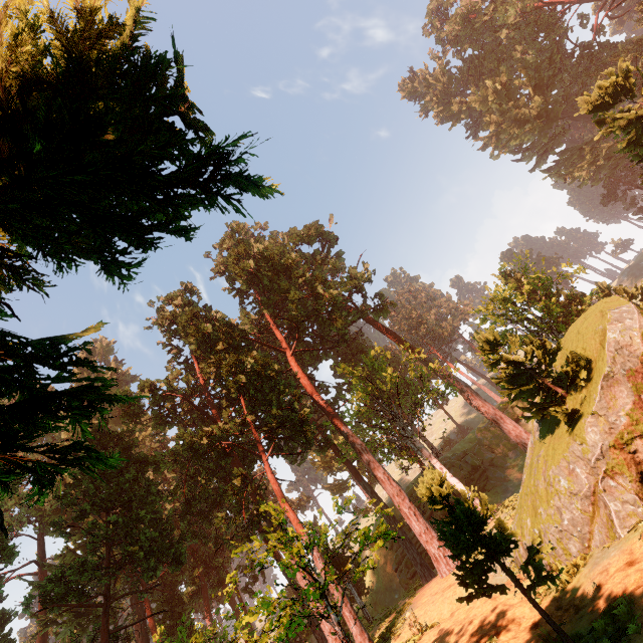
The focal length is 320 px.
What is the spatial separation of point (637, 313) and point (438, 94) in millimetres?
75439

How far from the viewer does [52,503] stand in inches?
1663

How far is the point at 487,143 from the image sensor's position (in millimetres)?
65000

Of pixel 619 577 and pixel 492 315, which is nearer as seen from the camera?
pixel 619 577

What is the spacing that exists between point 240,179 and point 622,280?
90285mm

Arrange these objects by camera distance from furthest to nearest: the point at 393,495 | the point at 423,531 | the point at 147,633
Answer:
the point at 147,633, the point at 393,495, the point at 423,531

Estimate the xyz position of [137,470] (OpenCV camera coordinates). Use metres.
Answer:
(-13.80, 11.17, 24.06)

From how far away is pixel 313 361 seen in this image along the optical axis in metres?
40.3

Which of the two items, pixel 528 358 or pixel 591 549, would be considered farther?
pixel 528 358

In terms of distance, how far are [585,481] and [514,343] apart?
5.00 metres

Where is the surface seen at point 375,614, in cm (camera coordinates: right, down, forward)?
(567, 3089, 3391)

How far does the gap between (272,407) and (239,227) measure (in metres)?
28.4

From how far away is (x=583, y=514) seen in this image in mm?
8875

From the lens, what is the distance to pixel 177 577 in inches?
1451

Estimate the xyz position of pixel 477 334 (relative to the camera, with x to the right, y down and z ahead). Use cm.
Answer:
(634, 51, 1305)

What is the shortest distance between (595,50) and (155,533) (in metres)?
76.9

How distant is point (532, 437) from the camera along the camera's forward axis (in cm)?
1374

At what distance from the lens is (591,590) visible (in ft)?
23.2

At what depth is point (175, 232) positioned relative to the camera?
3.29m

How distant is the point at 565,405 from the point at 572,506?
3.35 m

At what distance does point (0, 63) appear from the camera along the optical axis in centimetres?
211

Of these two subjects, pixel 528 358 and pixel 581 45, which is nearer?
pixel 528 358

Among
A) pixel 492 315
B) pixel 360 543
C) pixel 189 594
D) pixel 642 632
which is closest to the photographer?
pixel 642 632
